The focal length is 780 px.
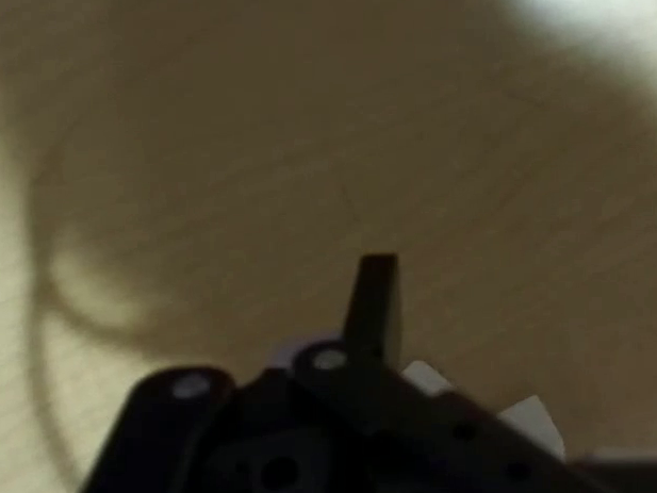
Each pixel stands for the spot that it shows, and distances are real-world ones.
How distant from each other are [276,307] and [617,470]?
7.21 inches

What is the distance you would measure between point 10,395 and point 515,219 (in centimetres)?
17.9

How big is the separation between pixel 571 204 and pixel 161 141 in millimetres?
135

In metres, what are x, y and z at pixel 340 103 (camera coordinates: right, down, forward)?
(0.004, -0.046, 0.253)

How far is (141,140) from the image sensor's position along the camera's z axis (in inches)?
10.47

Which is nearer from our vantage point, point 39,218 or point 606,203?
point 606,203

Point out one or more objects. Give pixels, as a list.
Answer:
- napkin (535, 428)

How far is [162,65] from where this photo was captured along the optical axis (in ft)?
0.86

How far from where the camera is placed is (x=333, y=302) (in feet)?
0.87

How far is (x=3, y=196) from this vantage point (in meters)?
0.28

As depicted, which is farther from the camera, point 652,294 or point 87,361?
point 87,361

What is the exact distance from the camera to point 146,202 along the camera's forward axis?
26.9 centimetres

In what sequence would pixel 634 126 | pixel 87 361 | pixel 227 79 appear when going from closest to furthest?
1. pixel 634 126
2. pixel 227 79
3. pixel 87 361

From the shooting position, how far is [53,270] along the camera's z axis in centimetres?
27.8

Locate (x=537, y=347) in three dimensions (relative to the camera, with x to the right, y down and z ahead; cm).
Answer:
(7.0, 3.4, 25.6)

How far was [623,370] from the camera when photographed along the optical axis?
25.2 centimetres

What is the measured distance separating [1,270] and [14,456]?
0.06 metres

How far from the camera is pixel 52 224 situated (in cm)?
27.5
